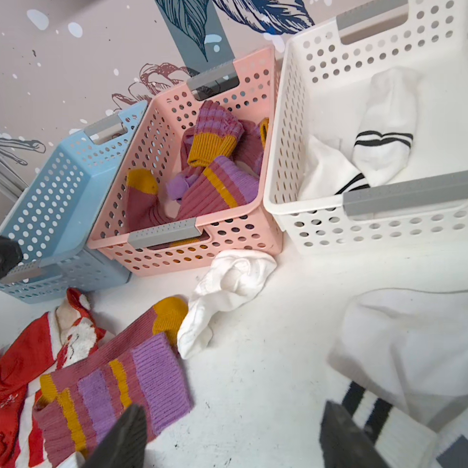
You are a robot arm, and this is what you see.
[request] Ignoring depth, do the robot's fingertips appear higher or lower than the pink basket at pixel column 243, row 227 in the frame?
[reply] lower
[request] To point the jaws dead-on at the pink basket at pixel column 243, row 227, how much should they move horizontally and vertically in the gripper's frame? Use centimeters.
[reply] right: 1.0 cm, down: 4.1 cm
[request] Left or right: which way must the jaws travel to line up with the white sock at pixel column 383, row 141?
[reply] right
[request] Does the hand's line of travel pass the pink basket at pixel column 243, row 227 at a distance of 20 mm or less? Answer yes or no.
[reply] no
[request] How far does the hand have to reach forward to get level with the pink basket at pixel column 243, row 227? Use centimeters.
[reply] approx. 21.1 cm
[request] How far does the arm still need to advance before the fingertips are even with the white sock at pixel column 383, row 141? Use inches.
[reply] approx. 11.1 in
